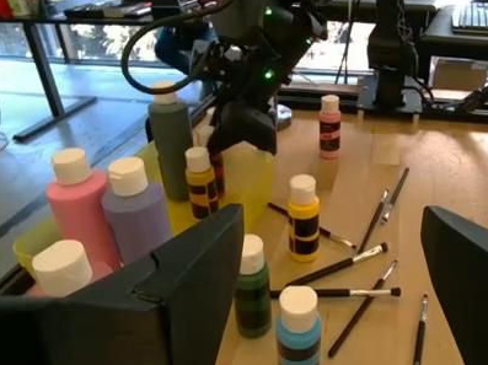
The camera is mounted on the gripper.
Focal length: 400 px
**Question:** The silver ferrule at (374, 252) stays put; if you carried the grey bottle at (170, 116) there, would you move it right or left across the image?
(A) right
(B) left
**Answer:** A

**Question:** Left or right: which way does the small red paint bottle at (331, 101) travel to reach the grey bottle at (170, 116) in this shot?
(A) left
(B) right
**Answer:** A

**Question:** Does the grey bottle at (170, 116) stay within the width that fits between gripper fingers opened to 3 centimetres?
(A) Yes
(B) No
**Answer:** B

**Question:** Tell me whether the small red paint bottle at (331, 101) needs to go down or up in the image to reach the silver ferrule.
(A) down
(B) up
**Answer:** A

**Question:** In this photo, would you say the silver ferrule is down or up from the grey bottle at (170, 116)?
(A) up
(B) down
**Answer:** B

